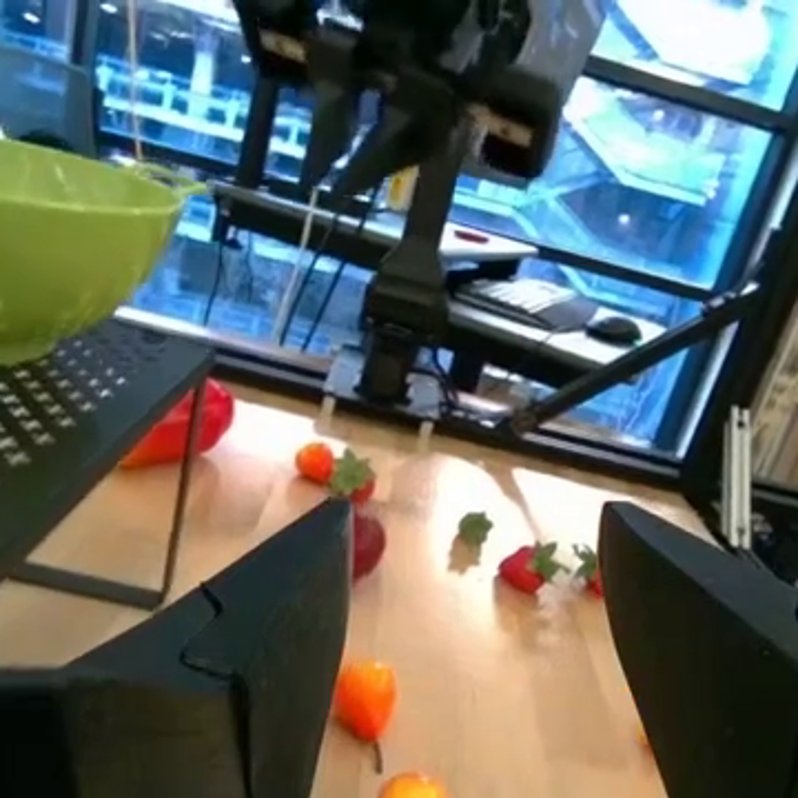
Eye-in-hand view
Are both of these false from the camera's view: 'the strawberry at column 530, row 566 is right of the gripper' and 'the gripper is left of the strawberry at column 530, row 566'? no
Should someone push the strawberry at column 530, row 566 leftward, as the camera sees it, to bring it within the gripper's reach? yes
